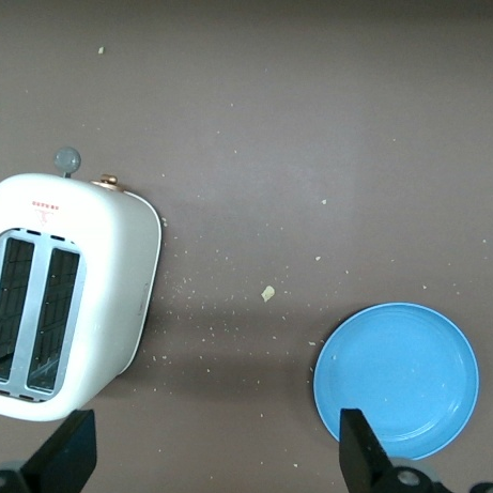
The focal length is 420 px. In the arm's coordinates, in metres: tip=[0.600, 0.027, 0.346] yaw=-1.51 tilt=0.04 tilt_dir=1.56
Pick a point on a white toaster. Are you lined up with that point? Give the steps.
White toaster: pixel (57, 288)
Going straight down, the gripper lands at: (248, 286)
Offset right in the picture ≈ -0.169 m
Offset up in the picture ≈ 0.022 m
Picture right, in the arm's axes = (cos(yaw), sin(yaw)) = (cos(-1.51), sin(-1.51)) = (0.061, -0.998)
Picture up, in the arm's axes = (-sin(yaw), cos(yaw)) = (0.998, 0.061)
Move = offset right × picture right + offset up × picture up = -0.169 × (0.061, -0.998) + 0.022 × (0.998, 0.061) = (0.012, 0.170) m
Goal = tip + move = (0.600, 0.027) + (0.012, 0.170) = (0.612, 0.197) m
Length of the move = √(0.012² + 0.170²) = 0.170 m
Lined up (within 0.02 m)? 0.170 ≥ 0.02, so no
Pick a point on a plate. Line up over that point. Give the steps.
Plate: pixel (397, 363)
Going straight down, the gripper lands at: (248, 286)
Offset right in the picture ≈ 0.183 m
Offset up in the picture ≈ -0.097 m
Picture right, in the arm's axes = (cos(yaw), sin(yaw)) = (cos(-1.51), sin(-1.51)) = (0.061, -0.998)
Picture up, in the arm's axes = (-sin(yaw), cos(yaw)) = (0.998, 0.061)
Move = offset right × picture right + offset up × picture up = 0.183 × (0.061, -0.998) + (-0.097) × (0.998, 0.061) = (-0.086, -0.189) m
Goal = tip + move = (0.600, 0.027) + (-0.086, -0.189) = (0.514, -0.162) m
Length of the move = √((-0.086)² + (-0.189)²) = 0.208 m
Lined up before moving (within 0.02 m)? 0.208 ≥ 0.02, so no
